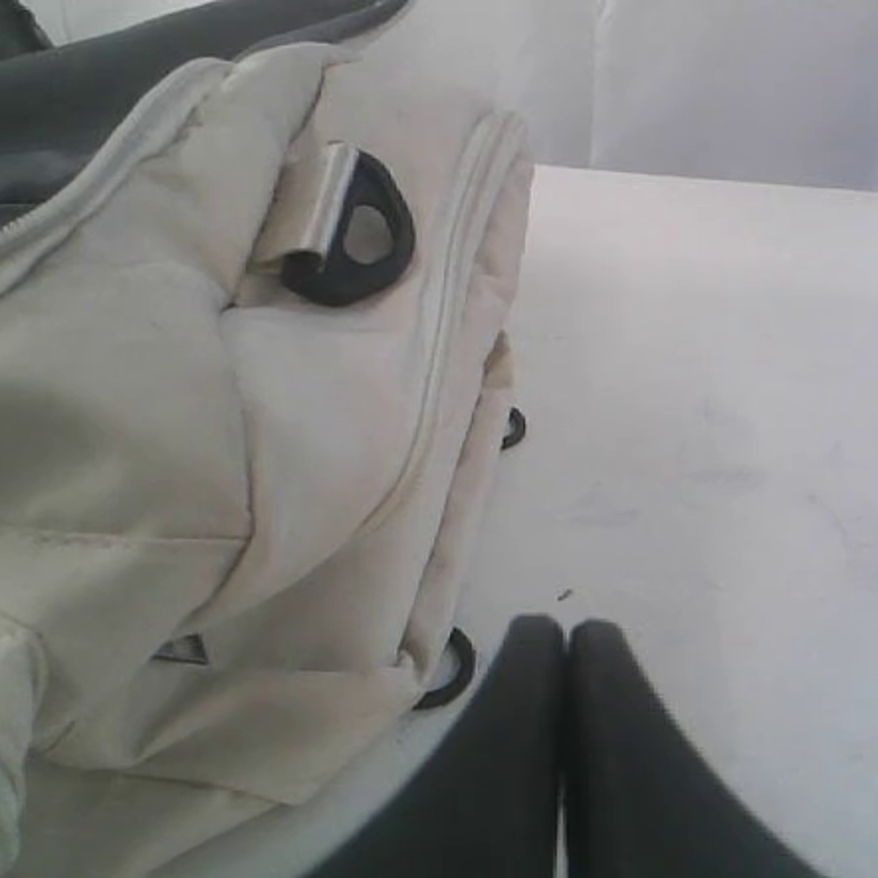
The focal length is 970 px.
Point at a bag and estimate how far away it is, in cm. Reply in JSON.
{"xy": [215, 476], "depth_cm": 18.6}
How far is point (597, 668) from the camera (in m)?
0.10
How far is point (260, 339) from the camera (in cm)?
22.1
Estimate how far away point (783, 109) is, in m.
0.73
